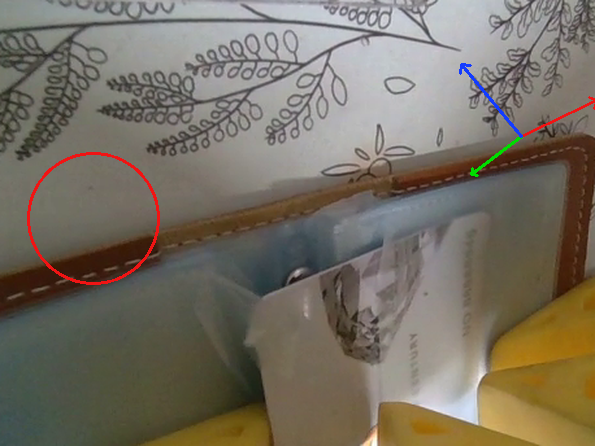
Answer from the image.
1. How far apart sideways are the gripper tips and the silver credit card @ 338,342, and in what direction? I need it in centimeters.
Right by 0.1cm.
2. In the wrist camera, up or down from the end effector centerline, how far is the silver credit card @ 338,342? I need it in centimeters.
Up by 1.8cm.
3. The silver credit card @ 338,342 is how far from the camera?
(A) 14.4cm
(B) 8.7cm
(B) 8.7cm
